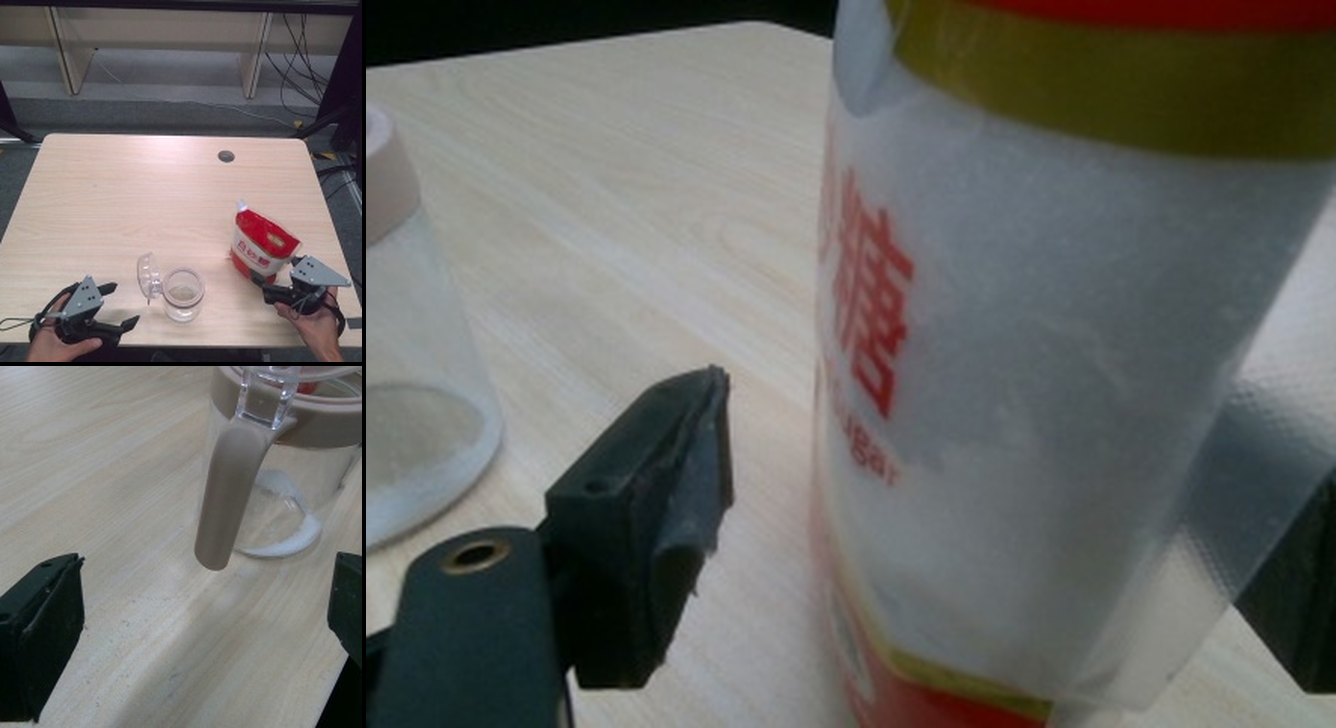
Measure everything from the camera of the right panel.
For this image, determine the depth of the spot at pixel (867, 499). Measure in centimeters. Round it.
8 cm or so.
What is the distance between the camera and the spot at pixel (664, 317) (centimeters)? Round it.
About 27 cm.
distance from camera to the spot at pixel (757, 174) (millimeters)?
384 mm, roughly.
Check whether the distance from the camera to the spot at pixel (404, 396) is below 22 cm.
yep
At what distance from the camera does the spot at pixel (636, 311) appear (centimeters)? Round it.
Depth: 27 cm.
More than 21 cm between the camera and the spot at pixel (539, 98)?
yep
